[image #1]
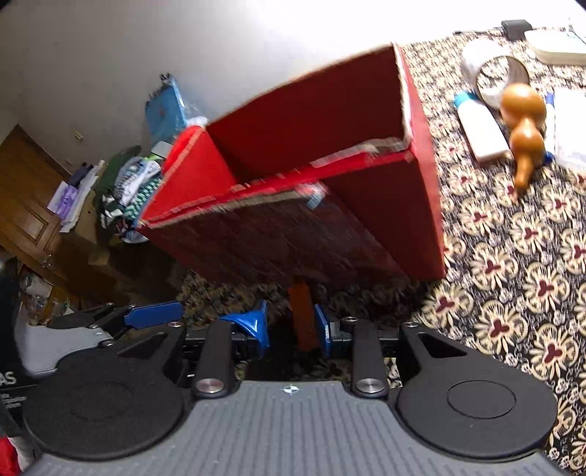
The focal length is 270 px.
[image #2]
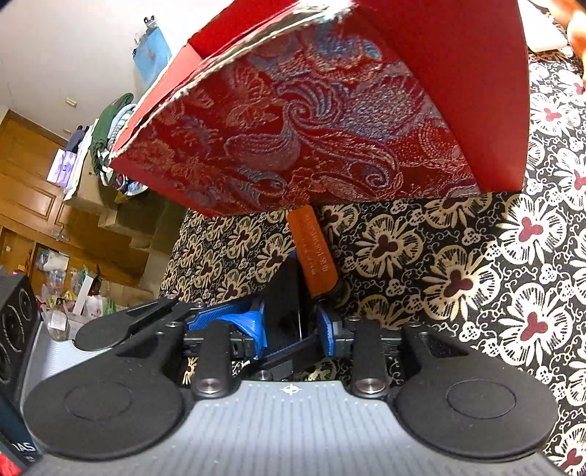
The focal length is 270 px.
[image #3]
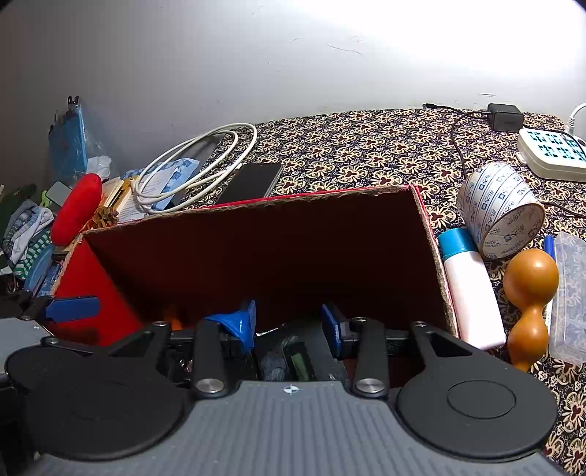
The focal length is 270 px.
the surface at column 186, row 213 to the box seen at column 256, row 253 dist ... 5 cm
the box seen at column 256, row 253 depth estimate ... 19 cm
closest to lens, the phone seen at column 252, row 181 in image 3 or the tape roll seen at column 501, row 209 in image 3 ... the tape roll
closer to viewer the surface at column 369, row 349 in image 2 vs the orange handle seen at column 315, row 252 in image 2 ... the surface at column 369, row 349 in image 2
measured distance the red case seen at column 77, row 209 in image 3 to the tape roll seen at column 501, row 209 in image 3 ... 64 cm
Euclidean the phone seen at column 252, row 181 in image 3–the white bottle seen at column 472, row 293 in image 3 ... 30 cm
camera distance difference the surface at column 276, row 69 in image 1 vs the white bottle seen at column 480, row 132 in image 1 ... 42 cm
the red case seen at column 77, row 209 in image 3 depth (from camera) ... 41 cm
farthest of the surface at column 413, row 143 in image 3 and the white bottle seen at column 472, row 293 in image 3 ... the surface at column 413, row 143 in image 3
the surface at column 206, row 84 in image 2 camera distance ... 9 cm
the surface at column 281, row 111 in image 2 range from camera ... 10 cm
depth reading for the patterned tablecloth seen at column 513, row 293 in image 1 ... 15 cm
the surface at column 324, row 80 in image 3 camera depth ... 43 cm
